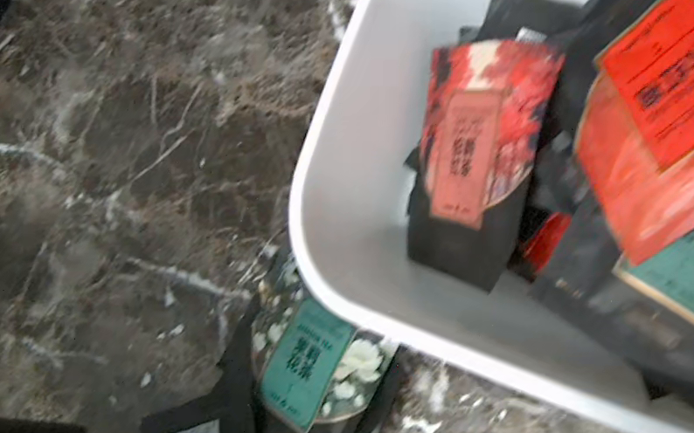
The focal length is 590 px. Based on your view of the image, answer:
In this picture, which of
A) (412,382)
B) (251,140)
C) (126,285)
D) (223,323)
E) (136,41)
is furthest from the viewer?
(136,41)

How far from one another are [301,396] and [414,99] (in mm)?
134

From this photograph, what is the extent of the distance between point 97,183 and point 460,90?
27.8cm

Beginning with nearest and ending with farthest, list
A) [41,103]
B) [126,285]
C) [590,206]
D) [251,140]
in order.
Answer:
[590,206]
[251,140]
[126,285]
[41,103]

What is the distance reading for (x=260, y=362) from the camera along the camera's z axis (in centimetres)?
29.2

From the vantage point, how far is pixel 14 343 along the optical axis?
0.434 m

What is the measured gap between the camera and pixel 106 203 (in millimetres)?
424

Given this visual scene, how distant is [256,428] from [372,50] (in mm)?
165

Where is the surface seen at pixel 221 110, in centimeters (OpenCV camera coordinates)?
(-6.9, -5.8, 38.8)

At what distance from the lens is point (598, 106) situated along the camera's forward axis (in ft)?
0.613

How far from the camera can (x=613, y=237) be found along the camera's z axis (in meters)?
0.176

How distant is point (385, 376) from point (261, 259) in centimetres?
10.4

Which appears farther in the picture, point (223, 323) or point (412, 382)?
point (223, 323)

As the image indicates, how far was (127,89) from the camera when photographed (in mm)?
448

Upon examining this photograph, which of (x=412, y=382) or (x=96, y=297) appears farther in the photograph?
(x=96, y=297)

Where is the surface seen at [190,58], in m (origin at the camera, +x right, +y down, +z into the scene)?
(-0.092, -0.092, 0.420)

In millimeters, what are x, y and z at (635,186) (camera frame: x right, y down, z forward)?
(91, -9, 173)

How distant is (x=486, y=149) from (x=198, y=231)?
200 mm

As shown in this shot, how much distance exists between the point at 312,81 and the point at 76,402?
21.9 centimetres

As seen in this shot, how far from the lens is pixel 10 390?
16.56 inches

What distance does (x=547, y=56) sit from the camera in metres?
0.206

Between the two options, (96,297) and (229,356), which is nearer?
(229,356)

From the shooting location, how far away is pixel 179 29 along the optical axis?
435mm
